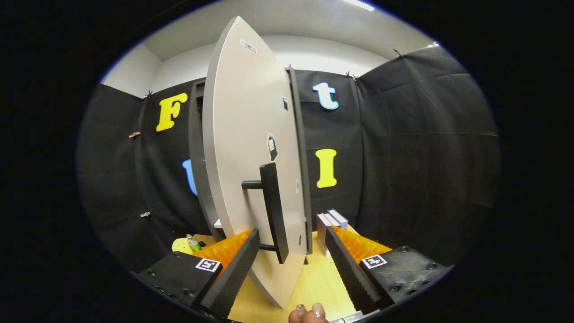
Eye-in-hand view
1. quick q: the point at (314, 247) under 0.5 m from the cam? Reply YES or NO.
NO.
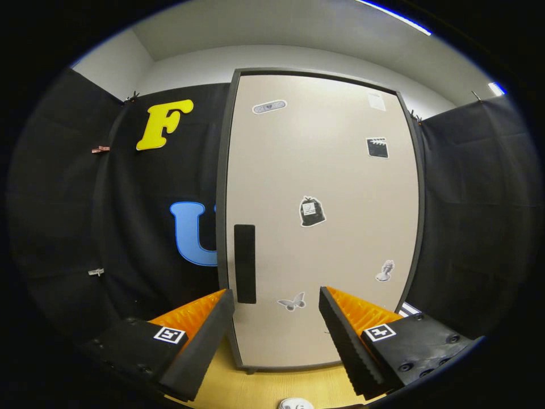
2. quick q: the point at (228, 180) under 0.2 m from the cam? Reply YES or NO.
NO.
